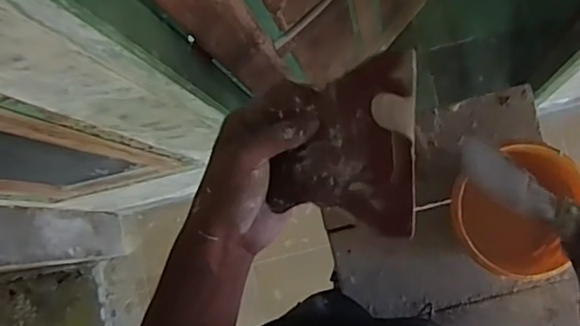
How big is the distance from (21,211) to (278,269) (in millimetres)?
805

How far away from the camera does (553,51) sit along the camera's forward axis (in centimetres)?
124.6

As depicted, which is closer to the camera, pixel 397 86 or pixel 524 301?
pixel 397 86

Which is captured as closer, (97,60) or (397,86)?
(397,86)

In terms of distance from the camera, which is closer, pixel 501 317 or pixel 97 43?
pixel 97 43

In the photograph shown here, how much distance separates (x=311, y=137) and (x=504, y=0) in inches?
65.08

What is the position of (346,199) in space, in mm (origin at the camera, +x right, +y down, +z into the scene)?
(39, 24, 362)

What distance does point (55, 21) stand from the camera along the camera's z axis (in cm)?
61.6

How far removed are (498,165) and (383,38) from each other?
4.935 feet

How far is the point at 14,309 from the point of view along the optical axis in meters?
1.550

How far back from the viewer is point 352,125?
1.203ft

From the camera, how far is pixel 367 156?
0.359 m

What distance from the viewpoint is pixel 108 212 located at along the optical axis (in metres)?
1.883

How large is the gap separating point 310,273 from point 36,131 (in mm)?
1168

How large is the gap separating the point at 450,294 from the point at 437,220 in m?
0.110

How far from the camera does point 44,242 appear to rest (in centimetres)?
158.0

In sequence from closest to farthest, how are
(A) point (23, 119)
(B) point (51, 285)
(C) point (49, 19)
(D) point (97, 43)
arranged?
(C) point (49, 19)
(D) point (97, 43)
(A) point (23, 119)
(B) point (51, 285)

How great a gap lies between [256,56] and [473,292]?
627 millimetres

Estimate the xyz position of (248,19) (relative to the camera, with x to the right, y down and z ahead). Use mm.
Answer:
(-71, -262, 1005)

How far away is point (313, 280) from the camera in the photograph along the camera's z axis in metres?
1.895

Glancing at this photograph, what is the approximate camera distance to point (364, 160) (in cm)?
35.9

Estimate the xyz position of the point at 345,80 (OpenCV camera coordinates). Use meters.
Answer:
(0.039, -0.057, 0.370)

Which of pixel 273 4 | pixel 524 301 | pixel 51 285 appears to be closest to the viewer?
pixel 524 301
